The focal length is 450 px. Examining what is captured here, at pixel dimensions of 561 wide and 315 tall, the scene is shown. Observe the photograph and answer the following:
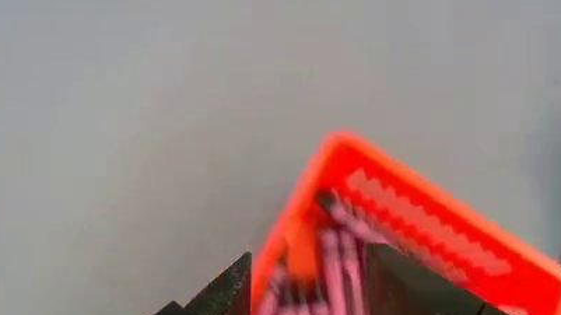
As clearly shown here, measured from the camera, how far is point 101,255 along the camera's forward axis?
0.191m

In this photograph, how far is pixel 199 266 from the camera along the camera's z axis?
201 mm

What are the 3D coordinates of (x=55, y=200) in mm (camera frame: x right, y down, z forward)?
(-99, 19, 192)

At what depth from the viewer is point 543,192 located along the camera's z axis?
0.256 m

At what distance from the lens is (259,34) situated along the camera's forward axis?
236 mm

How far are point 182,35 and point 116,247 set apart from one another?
107 mm

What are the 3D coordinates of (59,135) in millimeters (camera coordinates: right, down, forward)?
(-100, -10, 199)

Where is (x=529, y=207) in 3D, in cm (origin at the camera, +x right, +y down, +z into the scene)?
(13.5, 2.8, 25.2)

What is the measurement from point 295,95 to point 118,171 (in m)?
0.095

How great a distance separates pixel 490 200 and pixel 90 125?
207 mm

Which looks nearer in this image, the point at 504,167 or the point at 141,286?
the point at 141,286

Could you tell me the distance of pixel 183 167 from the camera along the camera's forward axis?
8.26 inches

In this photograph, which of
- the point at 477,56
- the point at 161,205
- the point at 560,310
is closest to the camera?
the point at 560,310

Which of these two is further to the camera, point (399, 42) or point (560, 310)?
point (399, 42)

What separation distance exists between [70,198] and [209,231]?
0.063m

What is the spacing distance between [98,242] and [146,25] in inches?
4.20

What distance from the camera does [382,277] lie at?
3.56 inches

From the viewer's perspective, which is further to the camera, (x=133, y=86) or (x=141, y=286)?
(x=133, y=86)

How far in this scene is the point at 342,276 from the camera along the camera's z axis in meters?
0.203

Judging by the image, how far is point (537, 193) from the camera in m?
0.255

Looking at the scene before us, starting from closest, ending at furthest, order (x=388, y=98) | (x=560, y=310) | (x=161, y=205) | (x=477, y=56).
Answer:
1. (x=560, y=310)
2. (x=161, y=205)
3. (x=388, y=98)
4. (x=477, y=56)

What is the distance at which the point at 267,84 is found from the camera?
231 mm

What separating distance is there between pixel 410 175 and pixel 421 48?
11.4 cm
